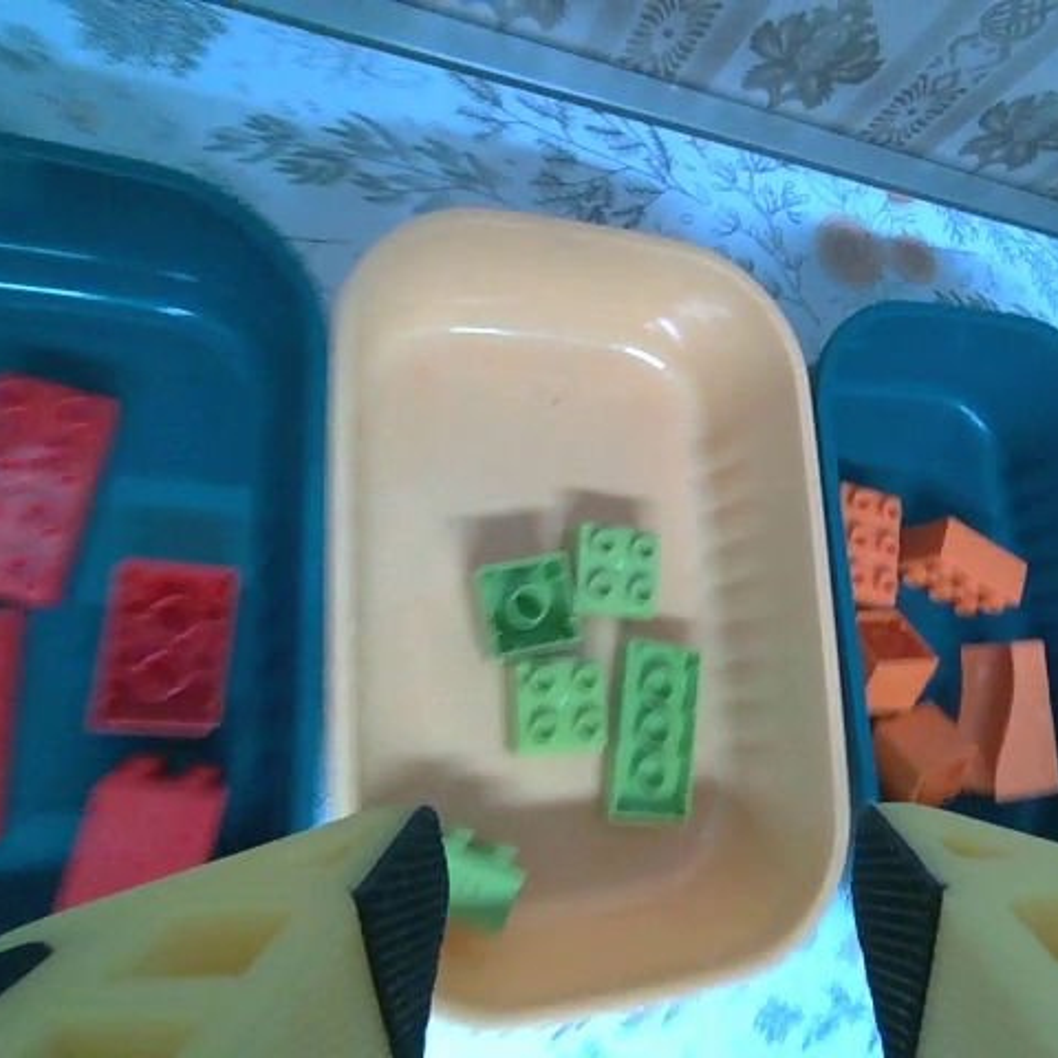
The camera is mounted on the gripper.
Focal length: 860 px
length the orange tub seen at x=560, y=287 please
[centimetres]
24.4 cm
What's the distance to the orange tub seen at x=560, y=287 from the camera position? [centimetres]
31.4 cm
